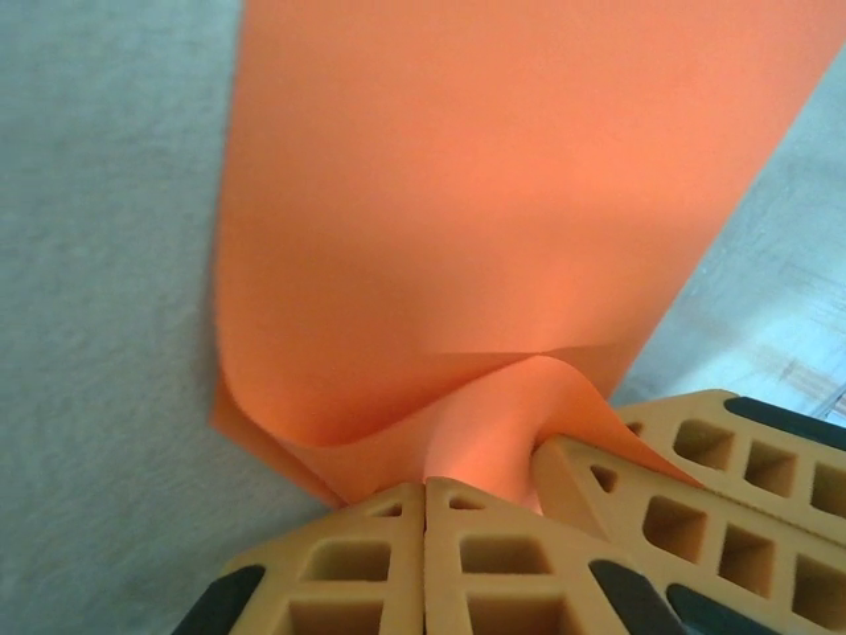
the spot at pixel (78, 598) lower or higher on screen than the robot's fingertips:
lower
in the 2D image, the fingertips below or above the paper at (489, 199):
below
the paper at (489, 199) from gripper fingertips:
56 mm
